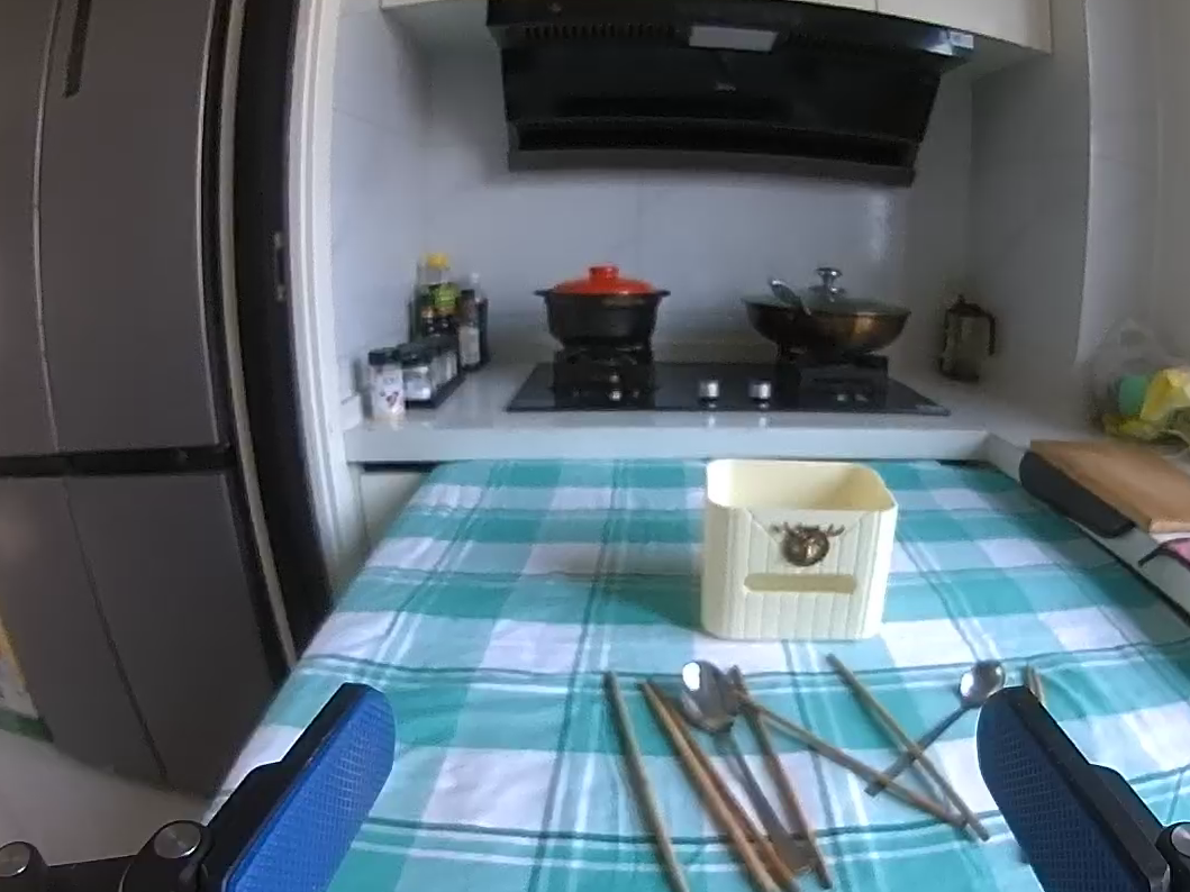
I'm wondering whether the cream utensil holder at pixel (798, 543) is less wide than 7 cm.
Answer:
No
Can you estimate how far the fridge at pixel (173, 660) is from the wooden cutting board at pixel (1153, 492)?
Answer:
160.9 cm
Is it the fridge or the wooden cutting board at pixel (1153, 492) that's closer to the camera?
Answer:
The wooden cutting board
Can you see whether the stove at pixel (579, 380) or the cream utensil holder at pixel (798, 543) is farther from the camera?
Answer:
The stove
